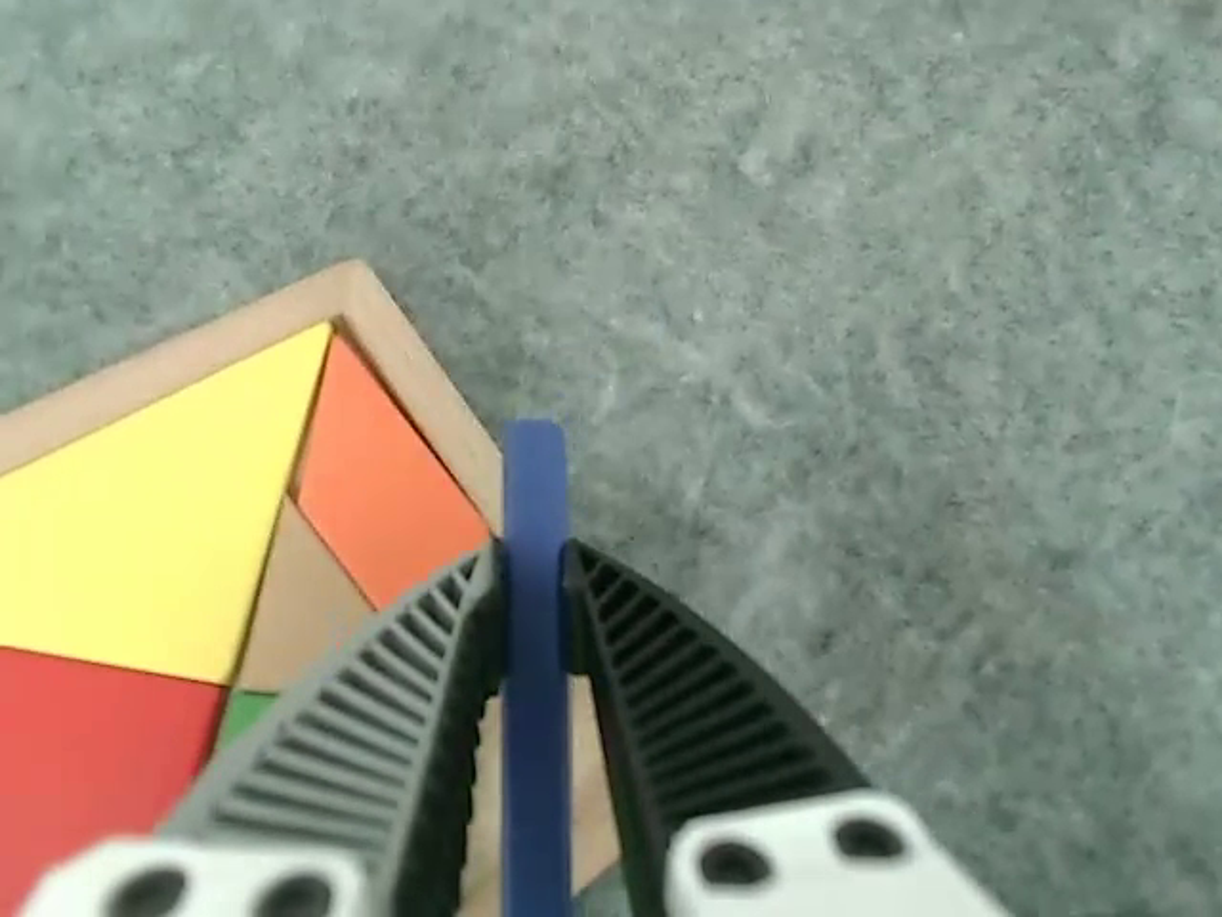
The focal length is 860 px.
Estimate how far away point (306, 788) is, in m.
0.083
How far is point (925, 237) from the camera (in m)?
0.222
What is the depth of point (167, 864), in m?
0.071
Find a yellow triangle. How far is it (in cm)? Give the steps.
Pixel: (138, 526)
Endpoints: (51, 453), (275, 517)
Size in the image = sqrt((275 - 51)^2 + (517 - 453)^2) = 233 px
Real size: about 3.9 cm
Distance = focal length * real size / size in the image = 860 * 3.9 / 233 = 14.4 cm
